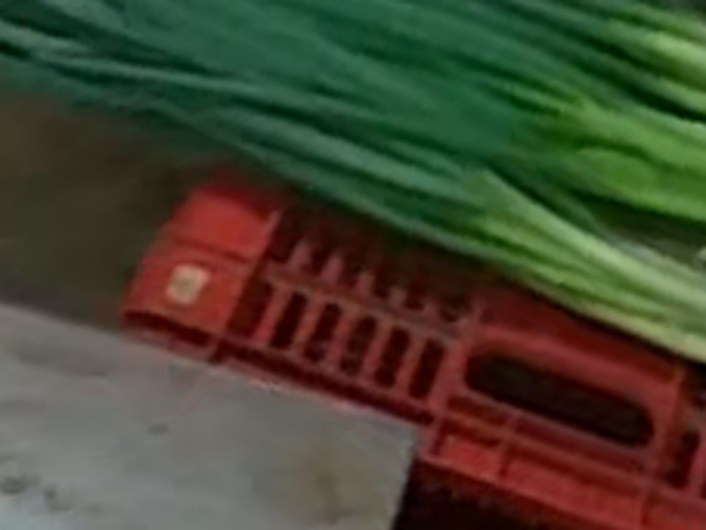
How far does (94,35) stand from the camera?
1.082 meters

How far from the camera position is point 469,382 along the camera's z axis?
100.6 cm

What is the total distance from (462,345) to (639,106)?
18.4cm

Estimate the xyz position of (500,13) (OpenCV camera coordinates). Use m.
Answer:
(0.082, -0.140, 1.127)

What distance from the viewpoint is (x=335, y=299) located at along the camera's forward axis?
1031 millimetres

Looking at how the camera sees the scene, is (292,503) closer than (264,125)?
Yes

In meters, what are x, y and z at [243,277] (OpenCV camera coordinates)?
(-0.056, 0.006, 1.018)

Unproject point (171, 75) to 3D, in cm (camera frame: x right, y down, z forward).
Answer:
(-9.7, -10.1, 107.5)

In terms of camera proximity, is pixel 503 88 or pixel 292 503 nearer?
pixel 292 503

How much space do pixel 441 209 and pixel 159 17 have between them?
0.619 ft

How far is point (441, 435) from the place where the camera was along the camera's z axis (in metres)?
0.977

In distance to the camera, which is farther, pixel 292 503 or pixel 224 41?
pixel 224 41

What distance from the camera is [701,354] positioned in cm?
98.5

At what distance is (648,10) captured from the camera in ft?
3.774

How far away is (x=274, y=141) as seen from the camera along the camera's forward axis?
1063mm

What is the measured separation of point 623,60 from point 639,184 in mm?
84

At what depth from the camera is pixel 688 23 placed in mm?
1139

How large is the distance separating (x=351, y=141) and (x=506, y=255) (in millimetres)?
108

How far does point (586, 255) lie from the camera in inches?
41.20

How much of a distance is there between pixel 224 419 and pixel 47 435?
2.70 inches

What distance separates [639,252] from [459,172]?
10.4 centimetres
